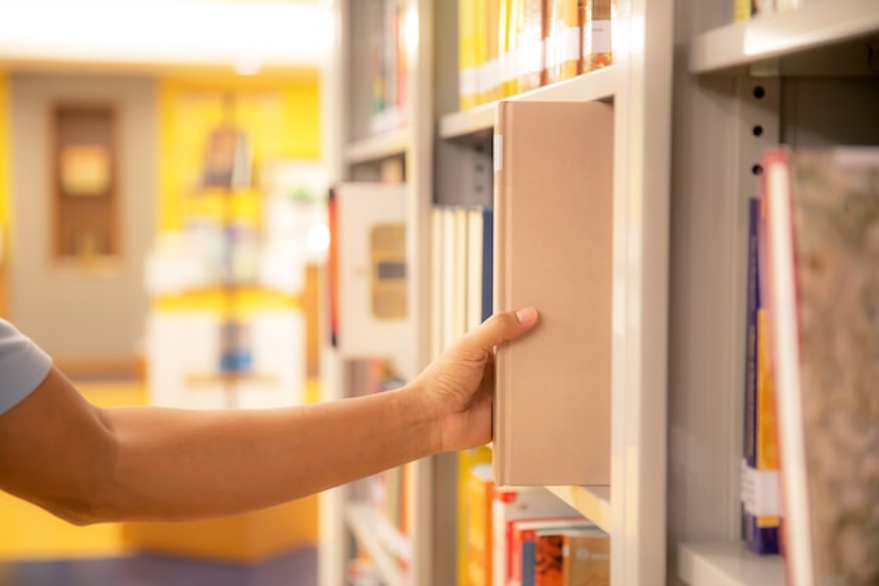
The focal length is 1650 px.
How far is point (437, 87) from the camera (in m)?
1.67
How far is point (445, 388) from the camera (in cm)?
131.9
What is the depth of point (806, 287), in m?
0.89
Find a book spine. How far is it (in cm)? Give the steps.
Location: (500, 276)
Edges: (500, 101), (500, 484)
Apparent size = 484 - 101 = 383 px
Real size ≈ 28.0 cm
Depth = focal length × real size / apparent size = 1650 × 28.0 / 383 = 120.6 cm
